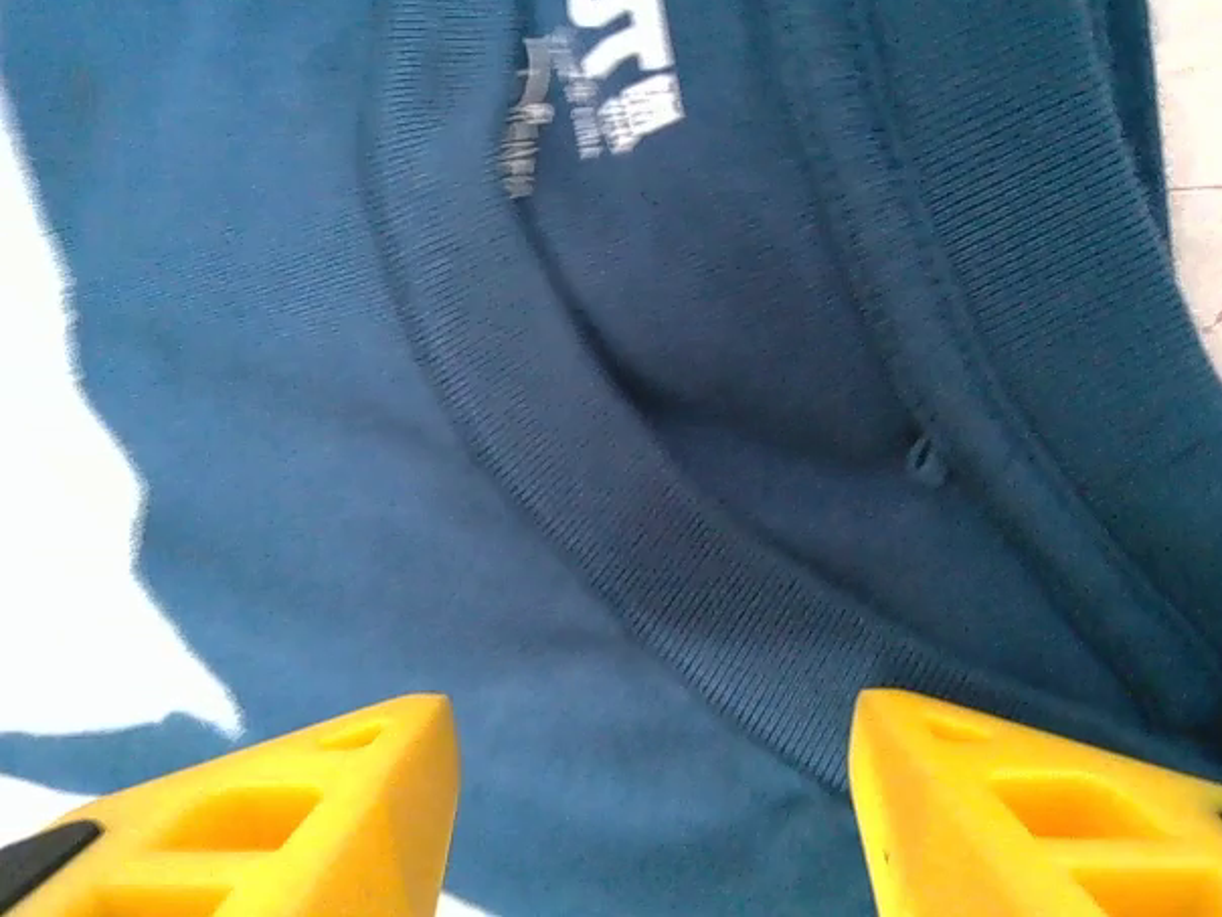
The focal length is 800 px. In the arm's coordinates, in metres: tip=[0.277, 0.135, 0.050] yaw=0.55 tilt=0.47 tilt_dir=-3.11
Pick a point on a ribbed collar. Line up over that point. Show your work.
Ribbed collar: pixel (668, 553)
Going straight down, the gripper lands at: (685, 685)
Error right in the picture ≈ -0.004 m
Error up in the picture ≈ 0.017 m
Picture right, in the arm's axes = (cos(yaw), sin(yaw)) = (cos(0.55), sin(0.55)) = (0.853, 0.523)
Picture up, in the arm's axes = (-sin(yaw), cos(yaw)) = (-0.523, 0.853)
Move = error right × picture right + error up × picture up = -0.004 × (0.853, 0.523) + 0.017 × (-0.523, 0.853) = (-0.012, 0.012) m
Goal = tip + move = (0.277, 0.135) + (-0.012, 0.012) = (0.265, 0.147) m
Distance to move = √((-0.012)² + 0.012²) = 0.017 m
Lined up before the move (within 0.02 m)? 0.017 < 0.02, so yes
